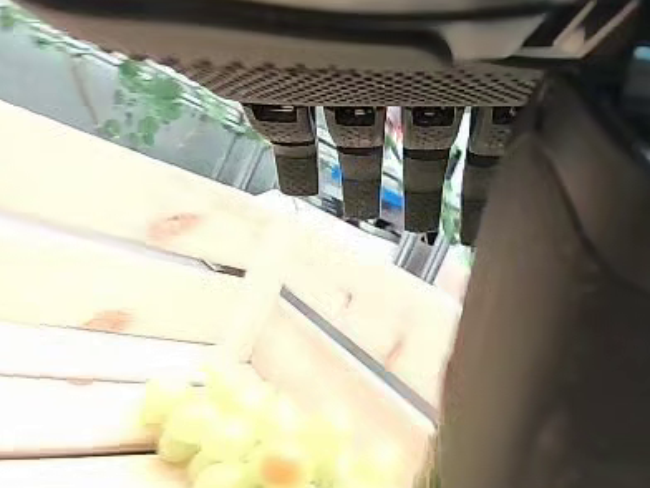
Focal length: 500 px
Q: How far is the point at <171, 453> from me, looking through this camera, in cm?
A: 26.7 centimetres.
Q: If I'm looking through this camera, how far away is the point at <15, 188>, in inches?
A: 13.4 inches.
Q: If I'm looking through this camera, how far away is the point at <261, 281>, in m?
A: 0.447 metres.
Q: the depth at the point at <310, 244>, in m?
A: 0.427 metres.
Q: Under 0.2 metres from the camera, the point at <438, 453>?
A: Yes.
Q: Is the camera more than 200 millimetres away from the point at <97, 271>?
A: Yes.
